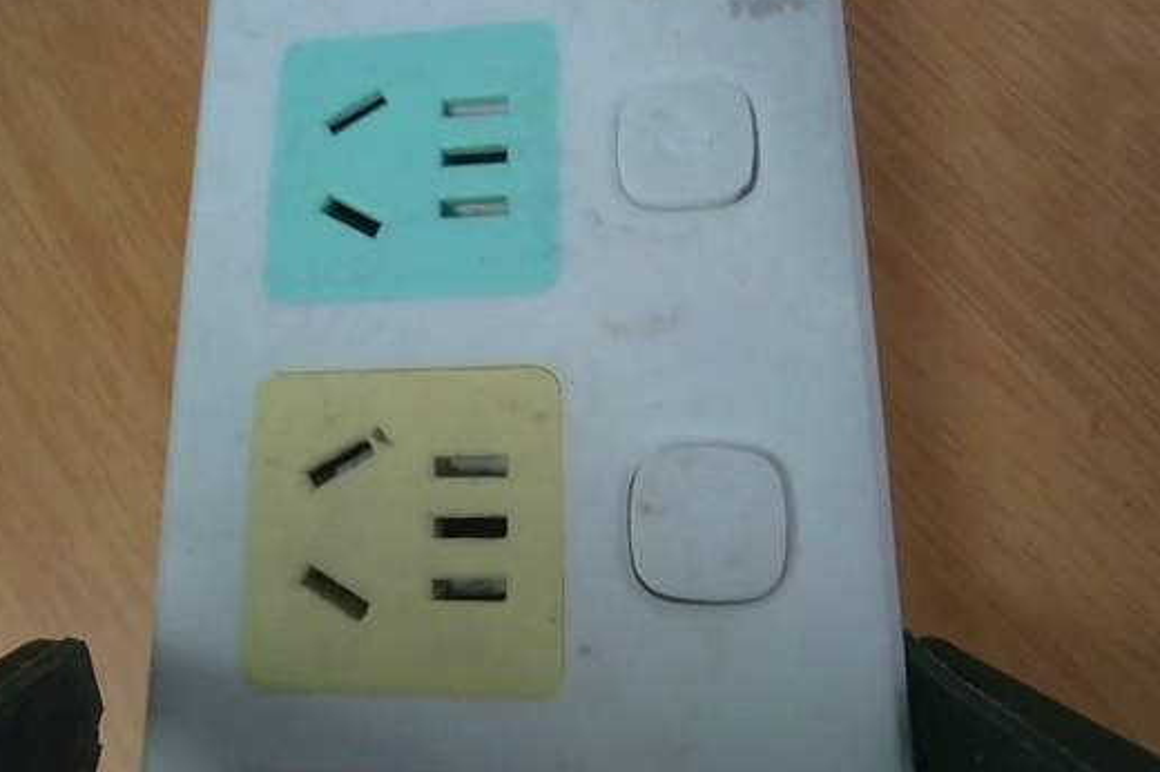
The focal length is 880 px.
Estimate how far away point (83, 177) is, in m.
0.14
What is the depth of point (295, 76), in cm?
10.5
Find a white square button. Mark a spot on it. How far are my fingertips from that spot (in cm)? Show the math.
Where the fingertips would meet: pixel (483, 686), depth: about 9.5 cm
White square button: pixel (708, 523), depth: about 8.6 cm
Forward = object depth - fingertip depth = 8.6 - 9.5 = -0.9 cm
Right of the fingertips: about 2.2 cm
Down from the fingertips: about -1.9 cm
Straight-line distance = sqrt(forward^2 + right^2 + down^2) = sqrt((-0.9)^2 + 2.2^2 + (-1.9)^2) = 3.0 cm
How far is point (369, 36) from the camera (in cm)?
10.5
